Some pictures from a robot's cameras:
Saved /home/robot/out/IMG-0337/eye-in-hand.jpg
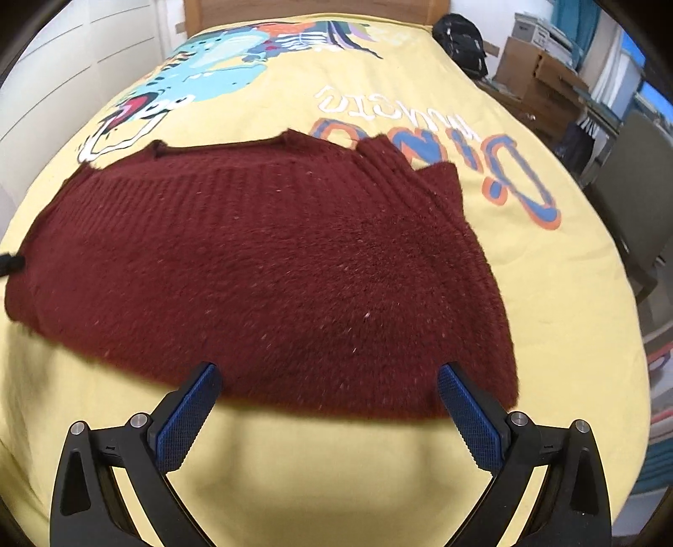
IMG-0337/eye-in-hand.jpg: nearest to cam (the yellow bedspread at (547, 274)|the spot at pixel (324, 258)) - The spot at pixel (324, 258)
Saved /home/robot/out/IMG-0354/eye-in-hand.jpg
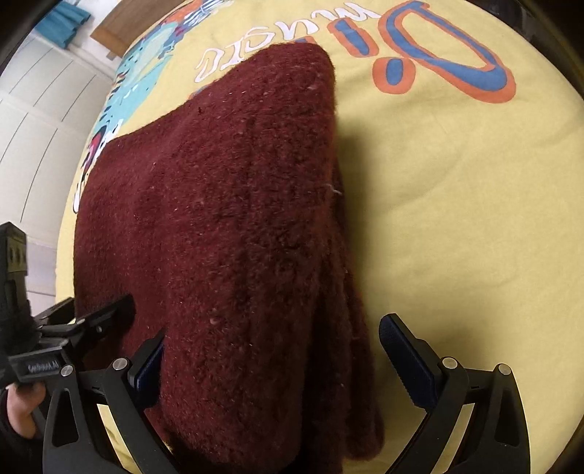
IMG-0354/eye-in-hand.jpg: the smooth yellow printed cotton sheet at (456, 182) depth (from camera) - 9.3 cm
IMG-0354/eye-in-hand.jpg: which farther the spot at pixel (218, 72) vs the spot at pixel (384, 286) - The spot at pixel (218, 72)
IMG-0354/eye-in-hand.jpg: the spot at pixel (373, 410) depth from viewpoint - 8.5 cm
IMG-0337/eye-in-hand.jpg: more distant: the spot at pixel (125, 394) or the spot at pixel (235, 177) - The spot at pixel (235, 177)
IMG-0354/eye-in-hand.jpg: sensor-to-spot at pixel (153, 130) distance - 14.5 cm
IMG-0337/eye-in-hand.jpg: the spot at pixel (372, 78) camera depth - 41.9 cm
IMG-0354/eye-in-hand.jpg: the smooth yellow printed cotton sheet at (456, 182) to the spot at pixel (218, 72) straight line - 28.1 cm
